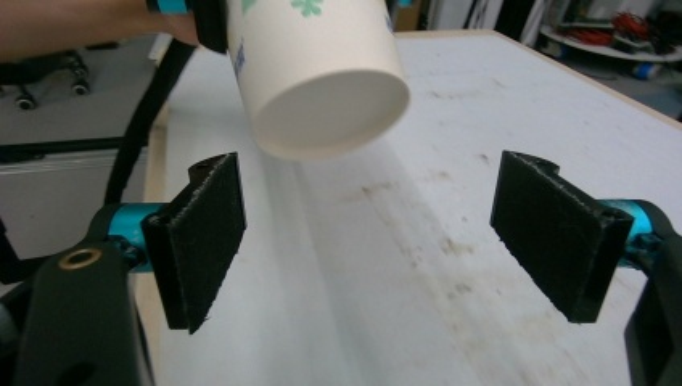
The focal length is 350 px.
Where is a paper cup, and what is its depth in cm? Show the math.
Location: (325, 92)
Edge pixels: (238, 79), (402, 79)
Apparent size = 402 - 238 = 164 px
Actual size ≈ 5.0 cm
Depth = focal length × actual size / apparent size = 350 × 5.0 / 164 = 10.7 cm
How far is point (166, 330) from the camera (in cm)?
17.4
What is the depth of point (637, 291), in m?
0.21
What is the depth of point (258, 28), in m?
0.10
